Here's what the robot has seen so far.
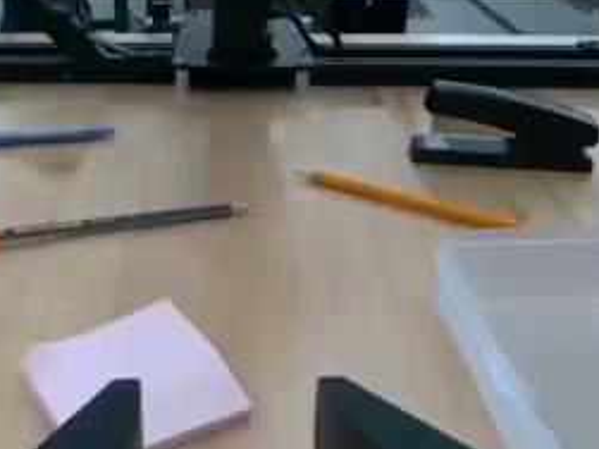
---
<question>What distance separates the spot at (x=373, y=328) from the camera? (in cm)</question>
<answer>about 37.9 cm</answer>
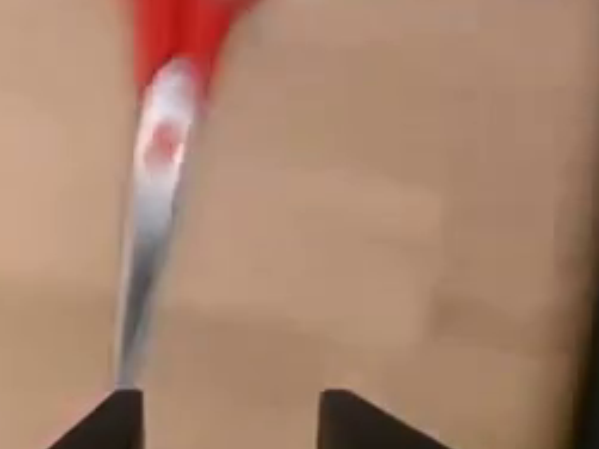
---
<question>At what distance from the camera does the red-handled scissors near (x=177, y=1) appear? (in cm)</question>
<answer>about 22.6 cm</answer>
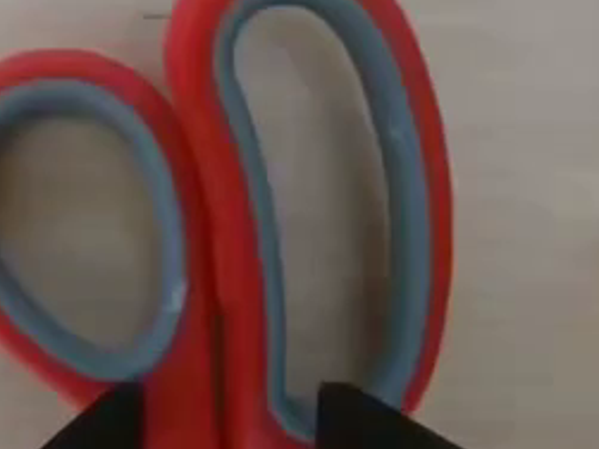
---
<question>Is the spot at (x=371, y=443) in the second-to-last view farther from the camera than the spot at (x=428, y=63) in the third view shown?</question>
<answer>no</answer>
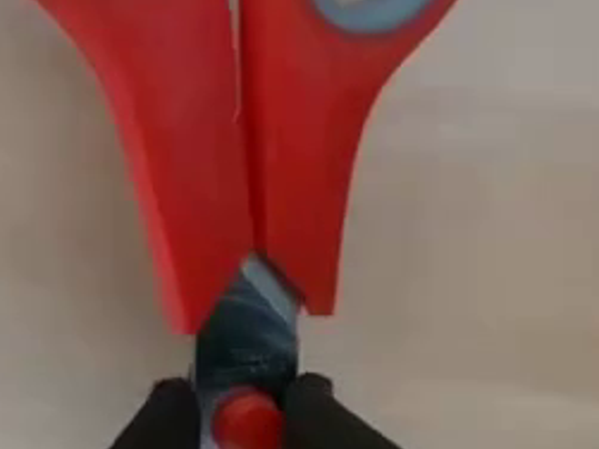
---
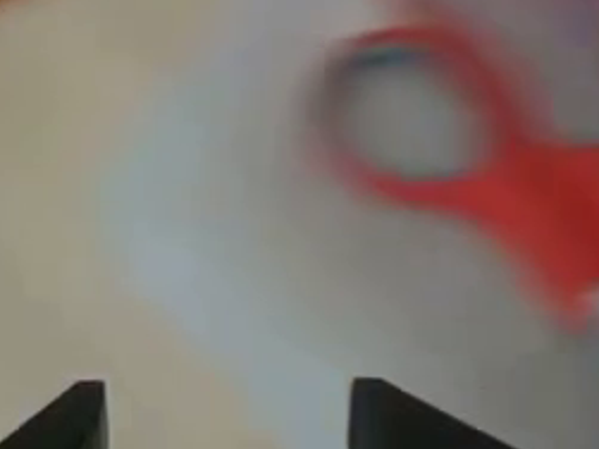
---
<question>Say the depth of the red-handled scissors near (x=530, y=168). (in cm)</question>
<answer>about 18.7 cm</answer>
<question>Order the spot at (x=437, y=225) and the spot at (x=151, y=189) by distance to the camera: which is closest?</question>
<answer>the spot at (x=437, y=225)</answer>
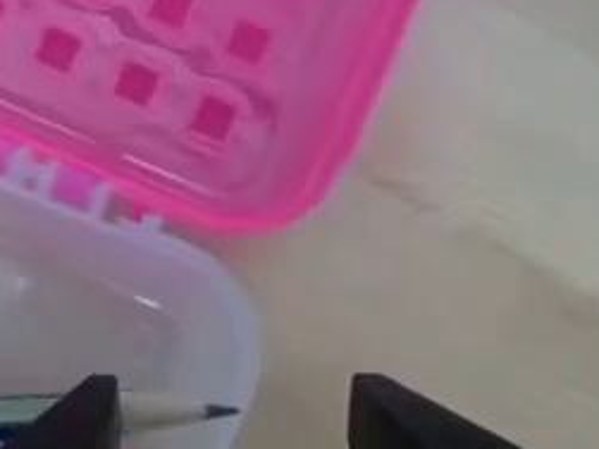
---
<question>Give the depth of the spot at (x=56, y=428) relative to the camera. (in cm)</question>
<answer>about 8.0 cm</answer>
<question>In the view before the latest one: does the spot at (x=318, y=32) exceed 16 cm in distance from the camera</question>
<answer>yes</answer>
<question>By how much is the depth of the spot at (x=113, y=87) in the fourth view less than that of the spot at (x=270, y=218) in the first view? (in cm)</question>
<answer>40.4 cm</answer>
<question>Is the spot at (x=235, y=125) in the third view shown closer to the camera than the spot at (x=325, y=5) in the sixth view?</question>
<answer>yes</answer>
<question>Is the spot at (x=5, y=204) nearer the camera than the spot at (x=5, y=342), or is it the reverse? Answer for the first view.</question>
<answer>the spot at (x=5, y=342)</answer>
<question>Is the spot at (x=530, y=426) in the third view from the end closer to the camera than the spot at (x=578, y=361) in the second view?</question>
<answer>yes</answer>
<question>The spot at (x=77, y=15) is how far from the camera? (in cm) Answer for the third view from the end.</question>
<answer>about 7.4 cm</answer>
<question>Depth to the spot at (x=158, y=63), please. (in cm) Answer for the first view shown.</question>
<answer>about 71.5 cm</answer>
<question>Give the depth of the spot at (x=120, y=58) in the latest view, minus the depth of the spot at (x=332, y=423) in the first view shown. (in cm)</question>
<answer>5.0 cm</answer>
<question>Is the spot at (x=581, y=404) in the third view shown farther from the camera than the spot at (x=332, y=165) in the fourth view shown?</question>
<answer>yes</answer>
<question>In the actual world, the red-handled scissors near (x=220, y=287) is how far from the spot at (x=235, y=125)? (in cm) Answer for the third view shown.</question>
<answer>about 2.0 cm</answer>
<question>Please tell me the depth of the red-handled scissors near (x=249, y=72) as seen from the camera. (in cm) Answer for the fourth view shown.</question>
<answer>about 8.3 cm</answer>
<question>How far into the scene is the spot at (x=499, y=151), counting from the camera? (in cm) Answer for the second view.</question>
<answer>about 24.7 cm</answer>
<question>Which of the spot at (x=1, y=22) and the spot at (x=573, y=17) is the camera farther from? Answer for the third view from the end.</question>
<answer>the spot at (x=573, y=17)</answer>
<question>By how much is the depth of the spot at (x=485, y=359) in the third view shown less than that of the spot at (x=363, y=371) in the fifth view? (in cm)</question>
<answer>7.2 cm</answer>
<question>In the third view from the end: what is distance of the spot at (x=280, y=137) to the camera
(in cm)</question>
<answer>about 8.4 cm</answer>
